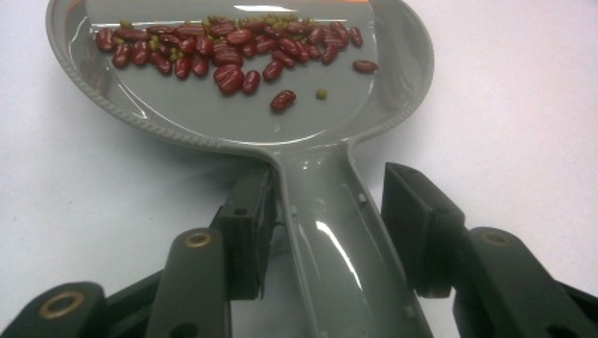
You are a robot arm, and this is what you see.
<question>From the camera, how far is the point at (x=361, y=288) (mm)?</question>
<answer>75 mm</answer>
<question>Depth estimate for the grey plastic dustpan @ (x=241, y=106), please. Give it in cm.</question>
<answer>14.6 cm</answer>
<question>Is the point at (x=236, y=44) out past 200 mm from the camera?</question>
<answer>nope</answer>
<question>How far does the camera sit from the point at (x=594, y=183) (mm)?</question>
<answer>163 mm</answer>
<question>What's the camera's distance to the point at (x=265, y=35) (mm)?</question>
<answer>171 mm</answer>
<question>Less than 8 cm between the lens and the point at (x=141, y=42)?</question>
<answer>nope</answer>
